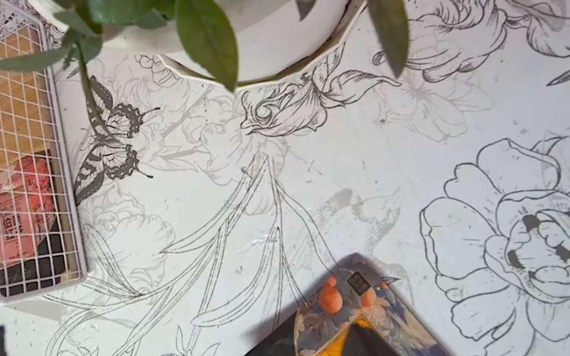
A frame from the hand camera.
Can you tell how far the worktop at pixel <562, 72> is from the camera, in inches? 9.8 in.
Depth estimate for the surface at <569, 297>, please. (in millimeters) 248 mm.
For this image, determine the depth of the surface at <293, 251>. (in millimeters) 267 mm.
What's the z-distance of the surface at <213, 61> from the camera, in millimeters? 92 mm.
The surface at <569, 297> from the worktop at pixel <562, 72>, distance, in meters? 0.101 m.
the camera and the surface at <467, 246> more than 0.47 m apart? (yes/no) No.
